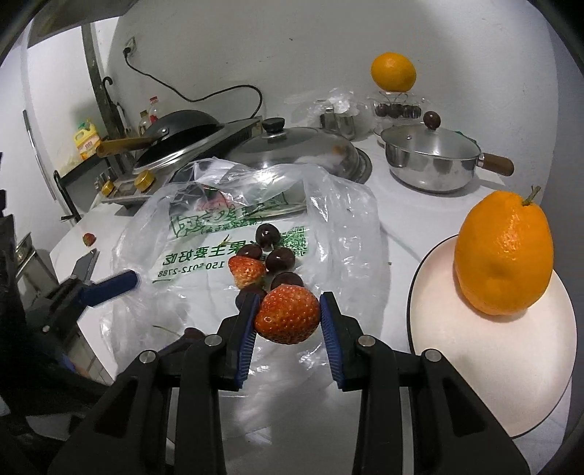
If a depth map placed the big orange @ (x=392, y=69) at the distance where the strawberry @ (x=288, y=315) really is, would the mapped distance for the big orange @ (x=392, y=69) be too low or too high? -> too low
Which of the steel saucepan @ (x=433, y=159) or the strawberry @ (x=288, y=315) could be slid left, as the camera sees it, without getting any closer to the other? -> the strawberry
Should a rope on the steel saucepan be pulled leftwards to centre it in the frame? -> yes
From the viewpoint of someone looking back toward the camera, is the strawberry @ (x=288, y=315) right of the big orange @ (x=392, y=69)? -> yes
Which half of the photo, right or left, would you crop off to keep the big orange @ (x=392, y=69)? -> left
